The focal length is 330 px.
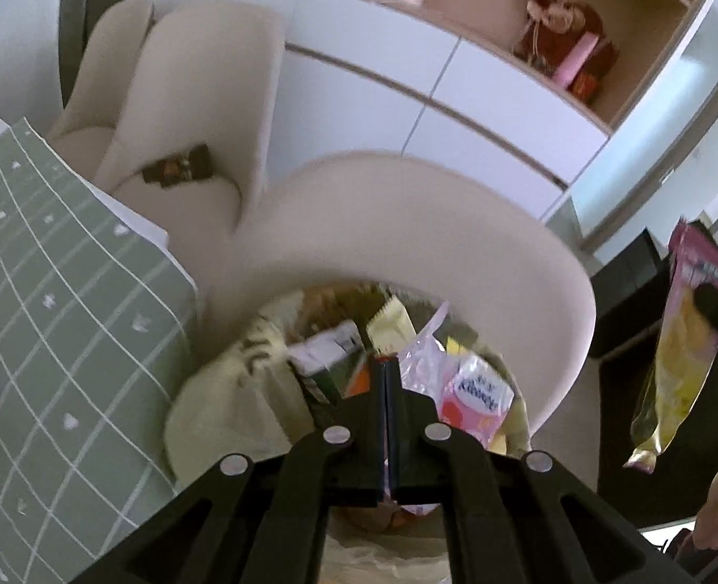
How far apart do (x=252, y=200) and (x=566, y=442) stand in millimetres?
1557

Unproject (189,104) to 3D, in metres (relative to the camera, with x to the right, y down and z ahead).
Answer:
(-0.433, -0.466, 0.634)

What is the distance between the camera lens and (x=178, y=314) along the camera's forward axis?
23.1 cm

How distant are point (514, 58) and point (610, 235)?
215.3 centimetres

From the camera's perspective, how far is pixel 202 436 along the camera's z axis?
0.518 feet

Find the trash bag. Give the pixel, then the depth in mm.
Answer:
(235, 410), 163 mm

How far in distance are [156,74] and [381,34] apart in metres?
0.549

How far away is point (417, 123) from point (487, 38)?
40.2 cm

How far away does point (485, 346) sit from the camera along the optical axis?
0.855 feet

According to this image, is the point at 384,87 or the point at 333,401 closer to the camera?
the point at 333,401

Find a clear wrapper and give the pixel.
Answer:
[419, 357]

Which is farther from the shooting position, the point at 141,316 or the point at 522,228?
the point at 522,228

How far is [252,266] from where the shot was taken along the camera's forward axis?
0.239 m

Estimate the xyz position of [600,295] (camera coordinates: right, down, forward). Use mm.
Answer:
(1248, 17, 1347)

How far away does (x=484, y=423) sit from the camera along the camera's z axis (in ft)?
0.628

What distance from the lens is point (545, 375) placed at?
0.955 feet

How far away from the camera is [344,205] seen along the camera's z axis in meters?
0.232

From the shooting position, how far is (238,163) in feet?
2.419
